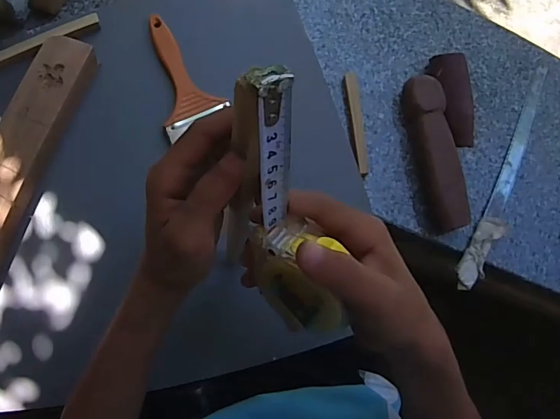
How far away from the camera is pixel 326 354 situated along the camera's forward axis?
0.429m

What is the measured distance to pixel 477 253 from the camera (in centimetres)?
45.6

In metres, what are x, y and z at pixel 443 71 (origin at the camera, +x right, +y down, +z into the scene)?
(0.177, -0.143, 0.462)

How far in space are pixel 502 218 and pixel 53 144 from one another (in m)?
0.473

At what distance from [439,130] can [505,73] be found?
160 mm

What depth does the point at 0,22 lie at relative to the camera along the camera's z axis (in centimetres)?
45.9

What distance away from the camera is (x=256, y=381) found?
407 millimetres

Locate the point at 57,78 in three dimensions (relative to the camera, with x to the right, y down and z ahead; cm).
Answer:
(-21.6, -12.4, 40.6)

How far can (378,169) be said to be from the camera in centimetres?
47.3

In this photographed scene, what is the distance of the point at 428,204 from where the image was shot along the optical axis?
0.457 m

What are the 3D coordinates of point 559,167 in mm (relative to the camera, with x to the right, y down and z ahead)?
(346, -39, 498)

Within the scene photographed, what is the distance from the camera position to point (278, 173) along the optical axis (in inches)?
8.96

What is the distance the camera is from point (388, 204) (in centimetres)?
46.7

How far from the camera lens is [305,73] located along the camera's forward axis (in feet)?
1.528
